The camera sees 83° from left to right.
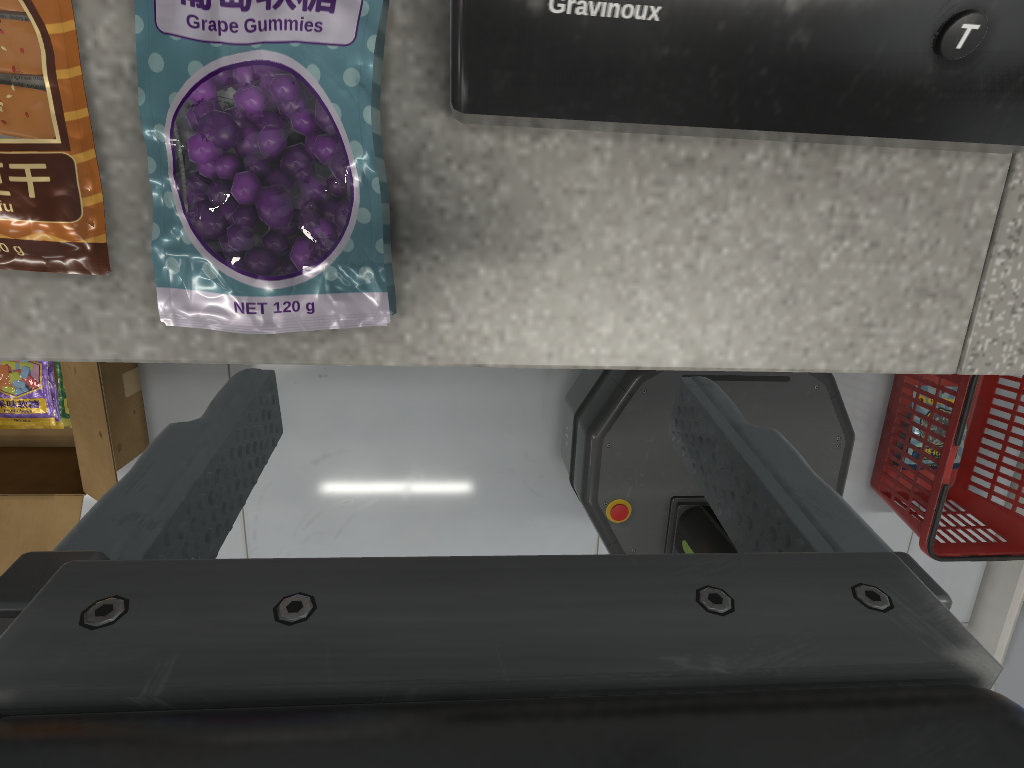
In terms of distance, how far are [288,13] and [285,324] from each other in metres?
0.131

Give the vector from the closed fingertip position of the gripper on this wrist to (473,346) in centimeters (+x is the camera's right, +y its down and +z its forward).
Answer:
(-1.3, -2.7, 15.7)

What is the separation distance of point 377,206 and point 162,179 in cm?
9.1

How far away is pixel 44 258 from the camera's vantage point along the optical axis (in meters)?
0.282

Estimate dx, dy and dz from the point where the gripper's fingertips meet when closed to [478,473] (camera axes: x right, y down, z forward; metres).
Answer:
(-0.067, 0.195, 1.126)

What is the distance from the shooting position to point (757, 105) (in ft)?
0.837

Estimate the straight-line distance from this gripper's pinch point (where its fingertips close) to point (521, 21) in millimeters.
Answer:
161

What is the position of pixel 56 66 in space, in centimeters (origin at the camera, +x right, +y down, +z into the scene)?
(-20.4, -14.2, 25.8)

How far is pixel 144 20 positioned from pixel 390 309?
156 mm

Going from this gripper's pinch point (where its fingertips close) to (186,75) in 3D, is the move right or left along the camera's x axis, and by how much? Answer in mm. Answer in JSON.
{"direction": "left", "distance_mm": 128}

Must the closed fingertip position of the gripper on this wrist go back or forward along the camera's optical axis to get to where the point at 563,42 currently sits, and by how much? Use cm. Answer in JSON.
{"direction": "forward", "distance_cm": 6.9}

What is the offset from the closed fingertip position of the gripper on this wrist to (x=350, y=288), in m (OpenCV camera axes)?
(-0.067, -0.050, 0.104)

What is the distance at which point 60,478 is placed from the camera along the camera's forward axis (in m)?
1.044

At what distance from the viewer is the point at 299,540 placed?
1.295 m

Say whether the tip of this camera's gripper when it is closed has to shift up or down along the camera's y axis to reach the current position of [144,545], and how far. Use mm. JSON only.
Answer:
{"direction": "down", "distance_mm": 20}

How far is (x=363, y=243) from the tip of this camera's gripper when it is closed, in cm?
13.5

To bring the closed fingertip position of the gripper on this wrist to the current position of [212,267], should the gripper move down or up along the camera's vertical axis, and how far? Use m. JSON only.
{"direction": "up", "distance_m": 0.058}

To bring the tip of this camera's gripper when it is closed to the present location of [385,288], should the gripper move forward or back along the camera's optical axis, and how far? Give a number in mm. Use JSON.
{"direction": "forward", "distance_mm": 108}

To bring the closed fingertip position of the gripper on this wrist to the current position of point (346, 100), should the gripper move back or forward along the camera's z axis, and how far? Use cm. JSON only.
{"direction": "forward", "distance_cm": 8.5}

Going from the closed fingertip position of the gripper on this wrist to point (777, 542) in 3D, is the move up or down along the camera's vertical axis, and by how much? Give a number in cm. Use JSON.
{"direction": "down", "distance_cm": 2.5}
